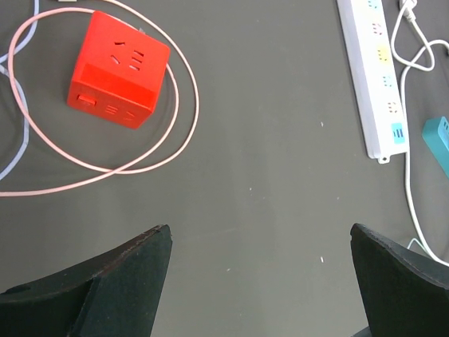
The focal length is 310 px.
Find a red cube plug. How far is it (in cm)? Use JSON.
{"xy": [120, 71], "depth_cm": 23.1}
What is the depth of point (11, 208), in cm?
23.3
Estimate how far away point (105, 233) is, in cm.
26.9
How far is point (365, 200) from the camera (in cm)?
47.8
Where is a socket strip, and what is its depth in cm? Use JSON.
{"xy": [362, 16], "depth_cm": 46.9}
